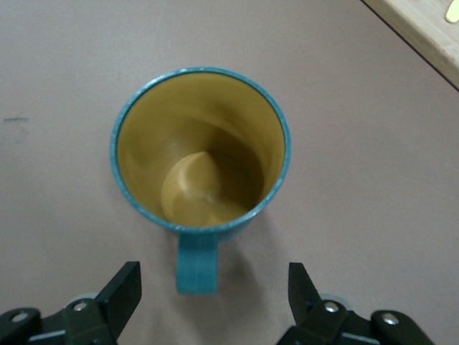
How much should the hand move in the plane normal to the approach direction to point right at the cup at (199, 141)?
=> left by 1.4 centimetres, up by 8.3 centimetres
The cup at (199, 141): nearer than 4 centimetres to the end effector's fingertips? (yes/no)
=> no
